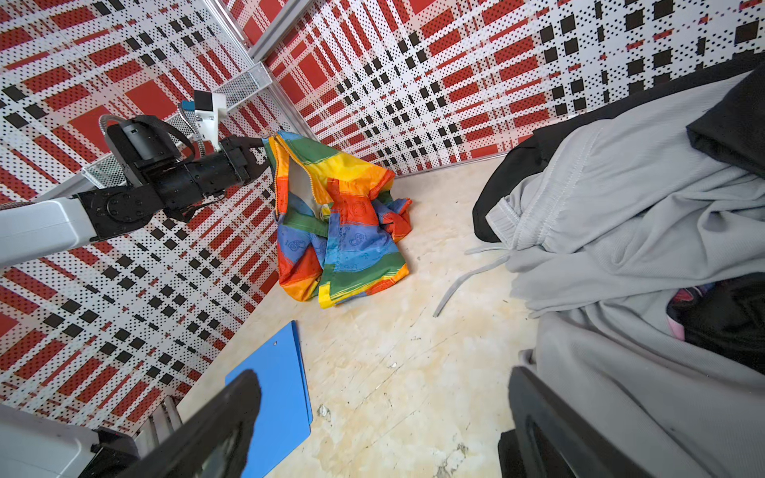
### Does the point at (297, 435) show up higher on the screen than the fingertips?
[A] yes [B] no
B

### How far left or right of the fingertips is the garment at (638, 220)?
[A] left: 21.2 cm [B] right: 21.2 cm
B

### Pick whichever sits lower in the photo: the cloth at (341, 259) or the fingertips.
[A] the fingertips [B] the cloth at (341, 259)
A

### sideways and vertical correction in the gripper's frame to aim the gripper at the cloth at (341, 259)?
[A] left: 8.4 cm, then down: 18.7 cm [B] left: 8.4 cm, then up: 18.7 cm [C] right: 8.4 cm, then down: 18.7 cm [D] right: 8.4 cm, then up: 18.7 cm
A

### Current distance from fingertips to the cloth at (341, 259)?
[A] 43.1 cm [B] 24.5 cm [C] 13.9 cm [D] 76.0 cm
A

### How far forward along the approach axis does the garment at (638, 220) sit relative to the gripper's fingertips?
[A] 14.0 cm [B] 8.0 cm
A

